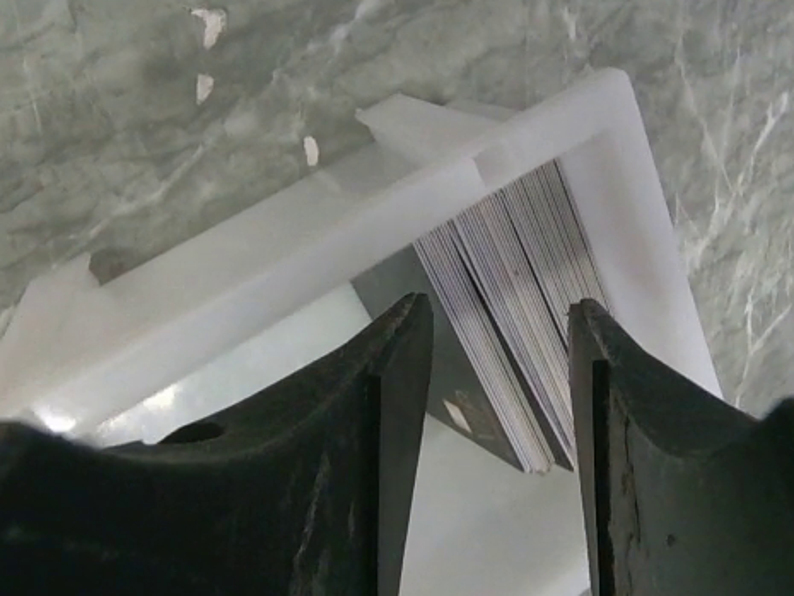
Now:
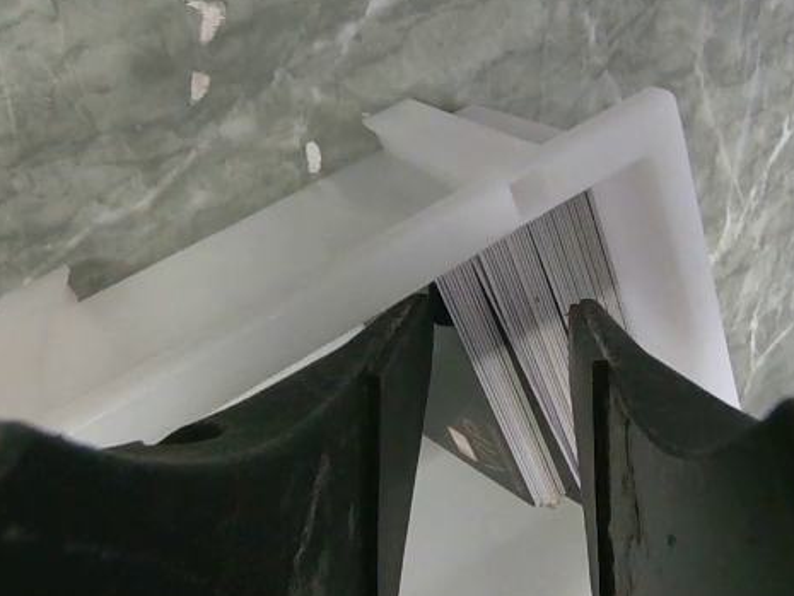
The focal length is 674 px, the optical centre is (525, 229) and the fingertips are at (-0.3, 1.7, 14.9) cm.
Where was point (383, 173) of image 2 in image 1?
[376, 164]
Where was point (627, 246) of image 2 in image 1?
[599, 218]
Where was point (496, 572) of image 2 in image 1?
[486, 539]
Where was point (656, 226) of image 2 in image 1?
[623, 198]
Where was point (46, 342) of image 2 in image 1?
[71, 318]
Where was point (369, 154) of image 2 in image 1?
[363, 146]
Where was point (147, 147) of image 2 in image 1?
[159, 144]
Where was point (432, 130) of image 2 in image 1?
[415, 118]
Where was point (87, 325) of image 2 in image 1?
[106, 304]
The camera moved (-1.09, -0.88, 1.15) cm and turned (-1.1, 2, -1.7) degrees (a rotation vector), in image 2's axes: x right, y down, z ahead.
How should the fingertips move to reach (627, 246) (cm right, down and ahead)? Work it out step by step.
Same point in image 1: (599, 218)
Lens distortion: small
With the camera's turn undone = (599, 218) rotated by (1.1, -2, 1.7) degrees = (576, 207)
Disparity in x = 576 − 627 = -51 px
Pixels from centre = 576 − 525 = 51 px
Depth = (focal length × move right − pixels from centre × move ahead) / disparity = (674 × (-1.09) − 51 × 1.15) / (-51) = (-734.66 − 58.65) / (-51) = -793.31 / (-51) = 15.6 cm
Right of the camera = (x − centre x) × depth / focal length = (627 − 525) × 15.6 / 674 = 2.4 cm
Down from the camera = (y − centre y) × depth / focal length = (246 − 229) × 15.6 / 674 = 0.4 cm
From the fingertips = (right, down, depth) − fingertips = (2.4, 0.4, 15.6) − (-0.3, 1.7, 14.9) = (2.7, -1.3, 0.7) cm
Would closing now pinch that exact spot? maybe
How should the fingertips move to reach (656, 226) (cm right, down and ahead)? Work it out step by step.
Same point in image 1: (623, 198)
Lens distortion: small
With the camera's turn undone = (623, 198) rotated by (1.1, -2, 1.7) degrees = (600, 188)
Disparity in x = 600 − 656 = -56 px
Pixels from centre = 600 − 525 = 75 px
Depth = (focal length × move right − pixels from centre × move ahead) / disparity = (674 × (-1.09) − 75 × 1.15) / (-56) = (-734.66 − 86.25) / (-56) = -820.91 / (-56) = 14.7 cm
Right of the camera = (x − centre x) × depth / focal length = (656 − 525) × 14.7 / 674 = 2.9 cm
Down from the camera = (y − centre y) × depth / focal length = (226 − 229) × 14.7 / 674 = -0.1 cm
From the fingertips = (right, down, depth) − fingertips = (2.9, -0.1, 14.7) − (-0.3, 1.7, 14.9) = (3.2, -1.8, -0.2) cm
Would closing now pinch that exact spot? maybe
